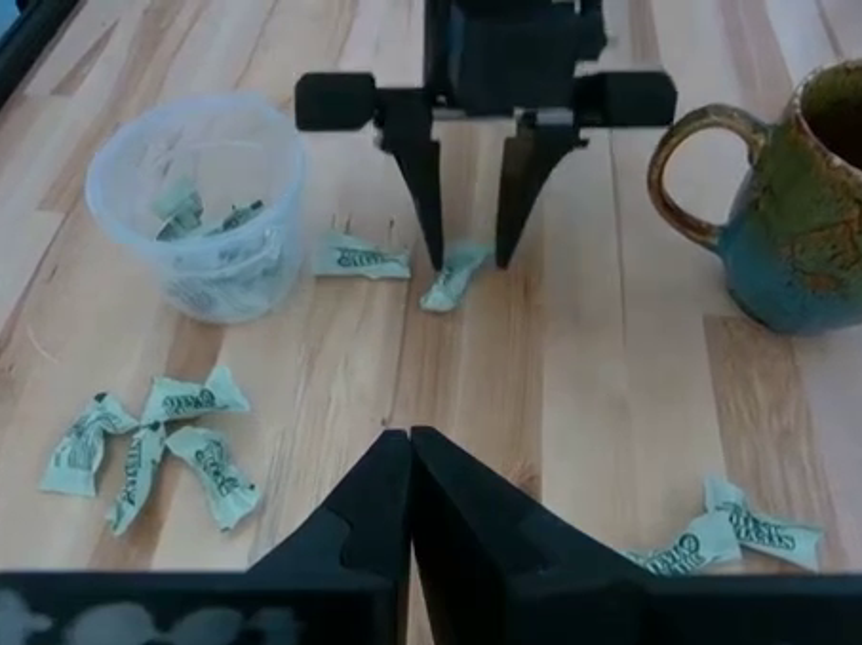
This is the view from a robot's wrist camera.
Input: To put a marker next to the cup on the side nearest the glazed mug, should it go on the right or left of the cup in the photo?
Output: right
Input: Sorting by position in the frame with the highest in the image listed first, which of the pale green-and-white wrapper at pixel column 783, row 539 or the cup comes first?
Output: the cup
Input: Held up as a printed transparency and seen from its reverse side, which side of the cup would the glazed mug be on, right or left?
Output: left
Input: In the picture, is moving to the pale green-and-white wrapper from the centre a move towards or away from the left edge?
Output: away from
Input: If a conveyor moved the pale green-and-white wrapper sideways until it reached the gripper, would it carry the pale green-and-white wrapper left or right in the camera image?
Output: left
